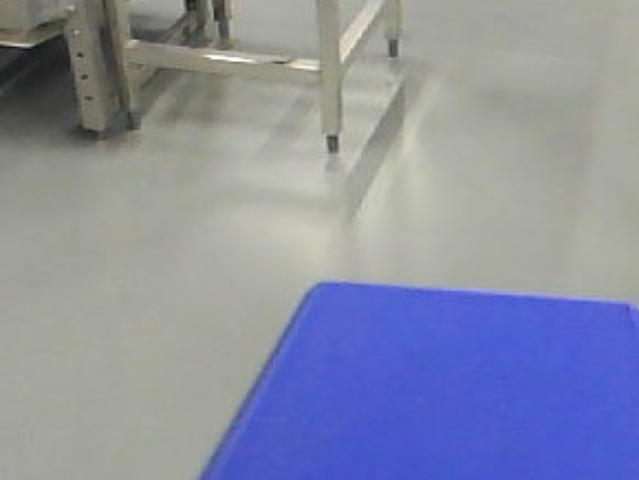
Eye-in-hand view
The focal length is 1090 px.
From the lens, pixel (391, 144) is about 243.9 centimetres away.
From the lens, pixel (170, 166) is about 237.7 centimetres away.
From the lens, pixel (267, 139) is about 247.5 centimetres away.
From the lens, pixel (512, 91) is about 266.4 centimetres away.
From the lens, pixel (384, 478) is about 9.3 centimetres away.
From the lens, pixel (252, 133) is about 251.0 centimetres away.
